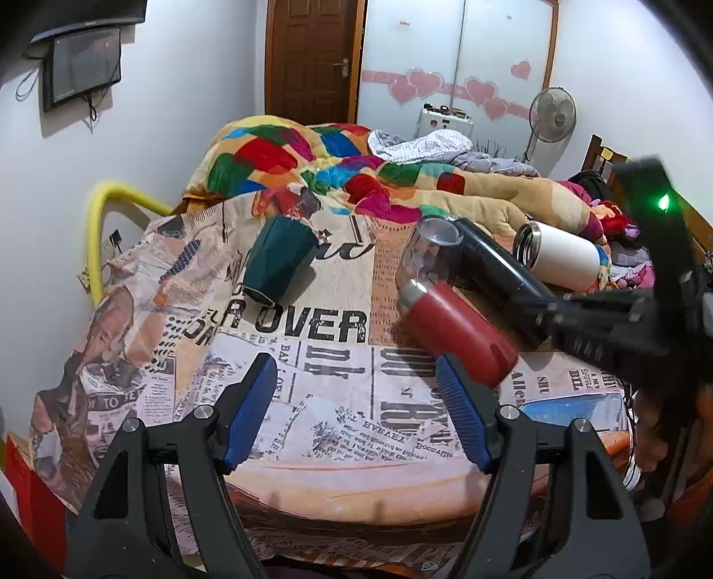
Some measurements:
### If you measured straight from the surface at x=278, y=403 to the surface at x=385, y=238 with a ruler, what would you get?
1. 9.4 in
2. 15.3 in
2

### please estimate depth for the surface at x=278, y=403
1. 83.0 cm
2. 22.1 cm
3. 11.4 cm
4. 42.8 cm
2

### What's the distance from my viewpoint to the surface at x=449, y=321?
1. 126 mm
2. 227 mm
2

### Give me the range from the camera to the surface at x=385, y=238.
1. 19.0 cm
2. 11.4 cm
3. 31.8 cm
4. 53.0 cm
4

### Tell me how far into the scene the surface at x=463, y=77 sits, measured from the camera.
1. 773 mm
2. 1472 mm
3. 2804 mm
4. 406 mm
2

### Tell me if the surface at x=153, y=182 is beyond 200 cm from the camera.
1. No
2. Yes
1

